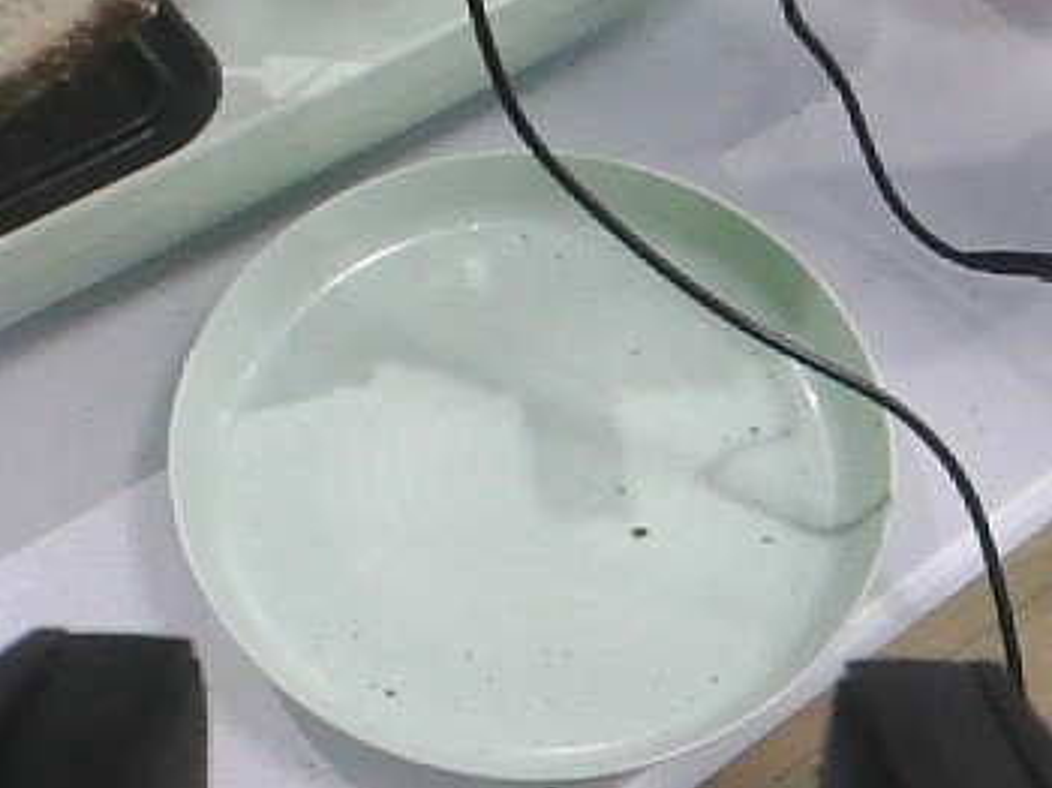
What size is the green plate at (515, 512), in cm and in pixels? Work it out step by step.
Real size: about 17.8 cm
Edge pixels: (227, 298), (781, 696)
Size in the image = sqrt((781 - 227)^2 + (696 - 298)^2) = 682 px
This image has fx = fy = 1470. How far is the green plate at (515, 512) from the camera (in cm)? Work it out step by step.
Depth = focal length * real size / size in the image = 1470 * 17.8 / 682 = 38.4 cm
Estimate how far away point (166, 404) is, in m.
0.40
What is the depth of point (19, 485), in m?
0.39
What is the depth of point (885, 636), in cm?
37.5
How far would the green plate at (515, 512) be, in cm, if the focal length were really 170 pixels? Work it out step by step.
Depth = focal length * real size / size in the image = 170 * 17.8 / 682 = 4.4 cm
